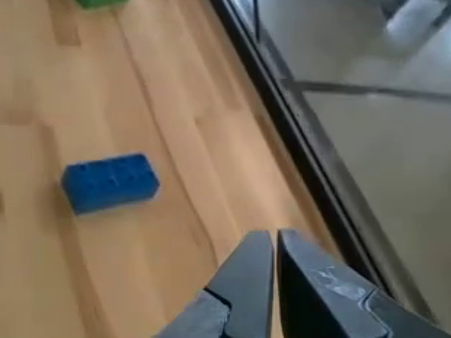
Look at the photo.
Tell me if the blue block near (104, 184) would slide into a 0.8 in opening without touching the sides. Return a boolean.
False

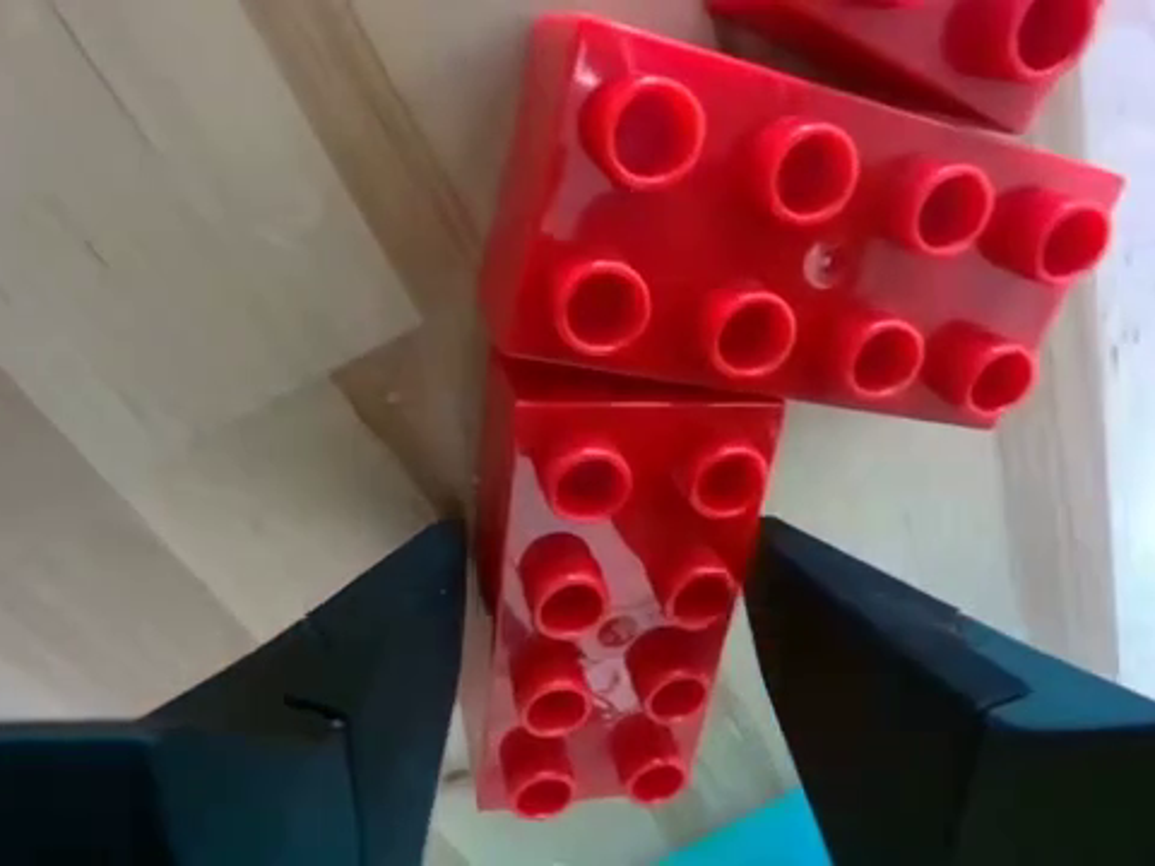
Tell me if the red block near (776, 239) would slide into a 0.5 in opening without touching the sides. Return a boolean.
False

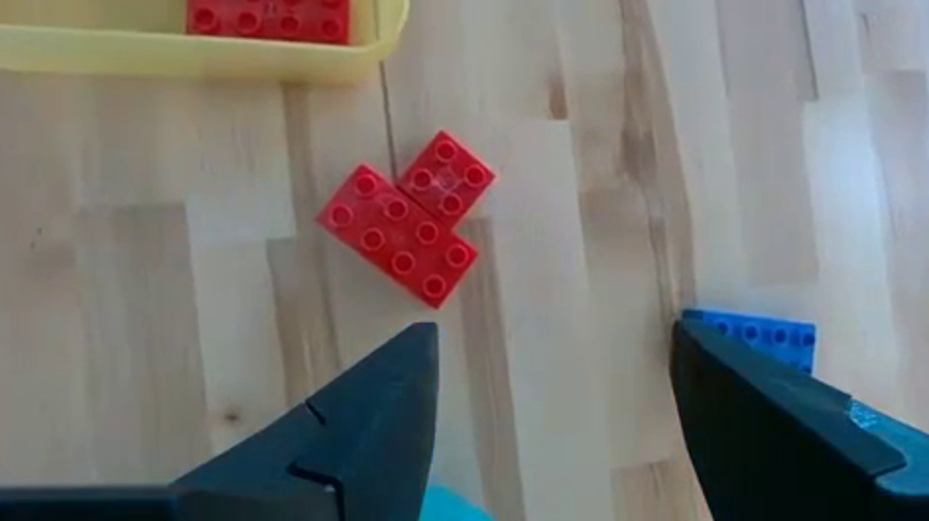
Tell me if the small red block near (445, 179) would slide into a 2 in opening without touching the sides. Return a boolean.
True

